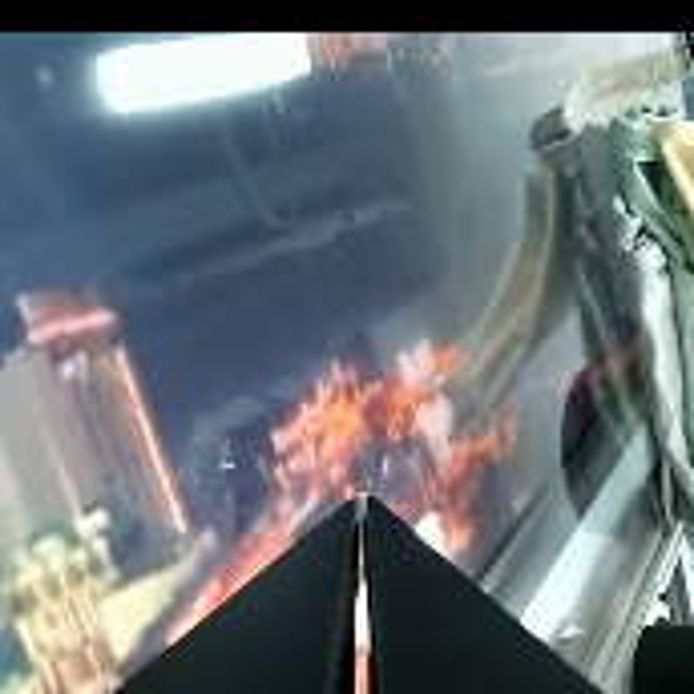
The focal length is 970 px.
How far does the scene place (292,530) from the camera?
15.13 inches

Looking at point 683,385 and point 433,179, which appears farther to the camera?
point 683,385

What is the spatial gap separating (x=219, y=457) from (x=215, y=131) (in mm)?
122

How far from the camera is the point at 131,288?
1.054ft

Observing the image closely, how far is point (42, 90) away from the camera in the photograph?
0.297m

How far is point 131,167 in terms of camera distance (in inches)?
12.85

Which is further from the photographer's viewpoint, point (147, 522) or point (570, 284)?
point (570, 284)

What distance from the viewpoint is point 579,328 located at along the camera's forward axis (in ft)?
2.278

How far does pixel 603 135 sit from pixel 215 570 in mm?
557

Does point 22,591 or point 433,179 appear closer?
point 22,591

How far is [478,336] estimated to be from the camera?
544 millimetres

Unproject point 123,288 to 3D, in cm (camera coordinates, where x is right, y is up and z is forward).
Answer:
(-7.3, 1.9, 31.8)

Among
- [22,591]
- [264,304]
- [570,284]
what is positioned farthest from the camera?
[570,284]

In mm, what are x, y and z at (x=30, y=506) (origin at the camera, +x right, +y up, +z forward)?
(-92, -46, 279)

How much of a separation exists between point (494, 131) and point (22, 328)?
0.380 meters

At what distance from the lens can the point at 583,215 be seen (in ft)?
2.356

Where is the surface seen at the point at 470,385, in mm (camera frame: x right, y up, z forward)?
(68, -21, 531)

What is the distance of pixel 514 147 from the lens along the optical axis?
2.018 ft

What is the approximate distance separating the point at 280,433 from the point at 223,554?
0.185ft

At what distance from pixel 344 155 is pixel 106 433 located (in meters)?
0.193

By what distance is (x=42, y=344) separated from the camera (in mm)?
288

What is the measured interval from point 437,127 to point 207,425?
24.9cm

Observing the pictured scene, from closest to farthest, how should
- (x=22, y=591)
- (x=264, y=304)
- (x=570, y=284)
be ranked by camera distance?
(x=22, y=591) → (x=264, y=304) → (x=570, y=284)
